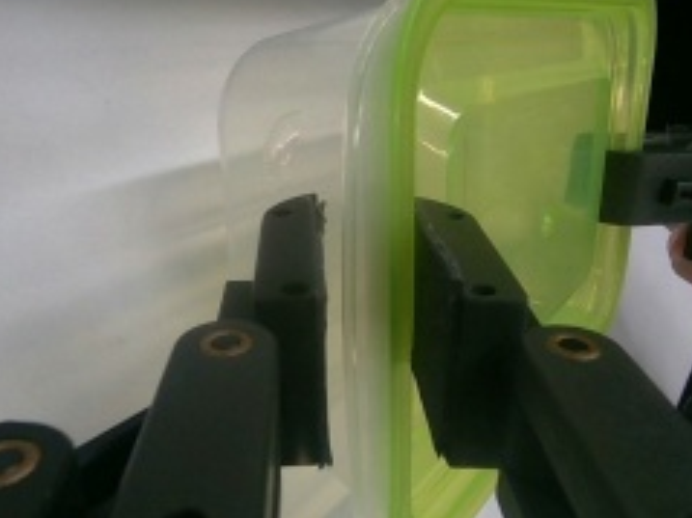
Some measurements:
the point at x=447, y=111 vs the point at x=551, y=392 nearer camera: The point at x=551, y=392.
depth of the point at x=218, y=345: 78 millimeters.
distance from camera to the point at x=537, y=470: 76 millimeters.
the point at x=597, y=395 observed depth: 69 millimeters.
the point at x=273, y=368 distance from viewpoint: 72 millimeters.
est. distance the point at x=175, y=412 to the point at x=597, y=395: 45 millimeters.
